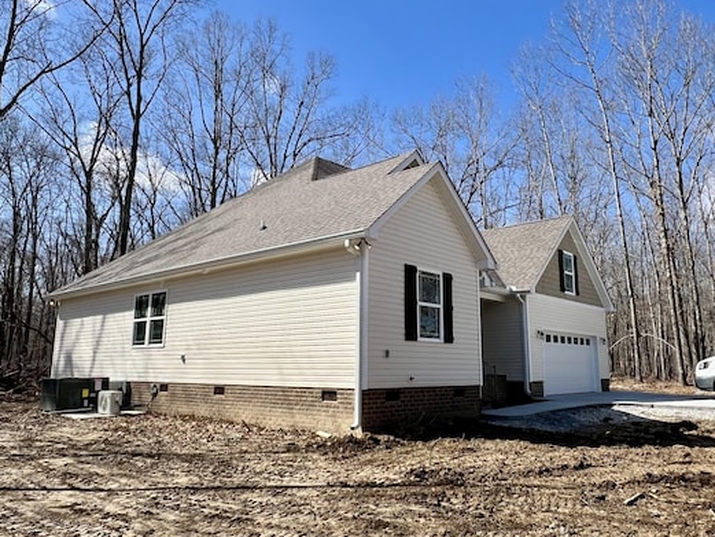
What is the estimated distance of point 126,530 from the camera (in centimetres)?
462

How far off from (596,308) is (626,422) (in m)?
8.11

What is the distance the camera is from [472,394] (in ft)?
39.2

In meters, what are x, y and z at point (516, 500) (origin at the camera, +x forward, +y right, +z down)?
(5.45, 1.57, 2.29)

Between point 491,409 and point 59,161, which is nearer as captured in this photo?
point 491,409

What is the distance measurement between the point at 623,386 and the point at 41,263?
3379 centimetres

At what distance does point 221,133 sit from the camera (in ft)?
94.3

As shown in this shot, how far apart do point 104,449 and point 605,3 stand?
25.7 meters

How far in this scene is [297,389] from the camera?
1033cm

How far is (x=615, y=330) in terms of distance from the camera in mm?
36516

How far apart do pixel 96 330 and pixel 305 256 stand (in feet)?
28.4

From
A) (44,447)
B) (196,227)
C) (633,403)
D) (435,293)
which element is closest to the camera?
(44,447)

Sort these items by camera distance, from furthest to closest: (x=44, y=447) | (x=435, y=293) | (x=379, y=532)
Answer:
(x=435, y=293)
(x=44, y=447)
(x=379, y=532)

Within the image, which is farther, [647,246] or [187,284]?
[647,246]

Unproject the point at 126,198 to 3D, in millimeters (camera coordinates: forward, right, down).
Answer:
(22820, -9245, -2819)

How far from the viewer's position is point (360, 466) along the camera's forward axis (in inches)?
288

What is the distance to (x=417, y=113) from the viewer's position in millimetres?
30206

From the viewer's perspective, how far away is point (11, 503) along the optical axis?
554 centimetres

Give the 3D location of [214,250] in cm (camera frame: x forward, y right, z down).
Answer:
(1275, -322, -41)

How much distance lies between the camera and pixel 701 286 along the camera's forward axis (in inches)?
1370

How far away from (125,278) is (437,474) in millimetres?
10717

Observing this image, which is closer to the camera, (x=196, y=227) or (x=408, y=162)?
(x=408, y=162)

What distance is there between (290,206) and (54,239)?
27.9 m
